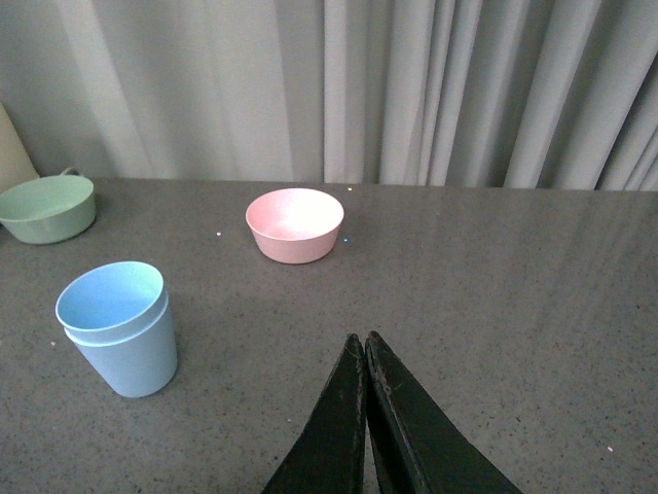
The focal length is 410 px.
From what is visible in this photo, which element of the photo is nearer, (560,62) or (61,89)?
(560,62)

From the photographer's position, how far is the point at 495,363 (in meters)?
0.38

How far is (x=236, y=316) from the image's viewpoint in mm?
425

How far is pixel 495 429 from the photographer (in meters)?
0.32

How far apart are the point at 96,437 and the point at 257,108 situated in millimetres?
466

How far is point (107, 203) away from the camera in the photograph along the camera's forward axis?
0.62m

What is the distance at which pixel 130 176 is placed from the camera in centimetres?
69.0

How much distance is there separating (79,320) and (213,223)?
0.28 metres

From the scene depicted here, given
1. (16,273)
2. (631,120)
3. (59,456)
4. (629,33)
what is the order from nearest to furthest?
1. (59,456)
2. (16,273)
3. (629,33)
4. (631,120)

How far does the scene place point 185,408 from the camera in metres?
0.34

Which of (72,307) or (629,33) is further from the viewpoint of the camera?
(629,33)

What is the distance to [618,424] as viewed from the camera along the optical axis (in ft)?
1.08

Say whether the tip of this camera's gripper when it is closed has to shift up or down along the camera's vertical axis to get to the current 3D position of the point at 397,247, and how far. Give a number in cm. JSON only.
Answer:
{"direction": "up", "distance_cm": 2.8}

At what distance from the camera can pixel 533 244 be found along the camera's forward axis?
538mm

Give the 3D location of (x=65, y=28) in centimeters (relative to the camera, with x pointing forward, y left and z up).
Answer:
(55.0, 35.8, 30.3)

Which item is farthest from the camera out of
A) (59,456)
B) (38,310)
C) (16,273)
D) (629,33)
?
(629,33)

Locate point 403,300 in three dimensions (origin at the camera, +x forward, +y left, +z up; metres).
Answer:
(0.447, -0.081, -0.053)

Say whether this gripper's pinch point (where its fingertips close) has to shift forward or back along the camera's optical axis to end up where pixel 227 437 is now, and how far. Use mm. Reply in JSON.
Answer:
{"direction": "forward", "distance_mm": 217}

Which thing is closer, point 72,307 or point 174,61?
point 72,307

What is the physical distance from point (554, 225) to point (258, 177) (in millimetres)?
458

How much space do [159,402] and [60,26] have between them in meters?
0.54

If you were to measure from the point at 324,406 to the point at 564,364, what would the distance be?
383 mm

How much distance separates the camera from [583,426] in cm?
32.7

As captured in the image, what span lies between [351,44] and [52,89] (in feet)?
1.49

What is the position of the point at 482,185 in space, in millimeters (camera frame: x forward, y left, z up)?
(685, -257, 111)

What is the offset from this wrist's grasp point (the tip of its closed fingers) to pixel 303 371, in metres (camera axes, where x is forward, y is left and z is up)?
(0.269, 0.031, -0.085)

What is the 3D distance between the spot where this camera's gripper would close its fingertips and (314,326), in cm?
31.8
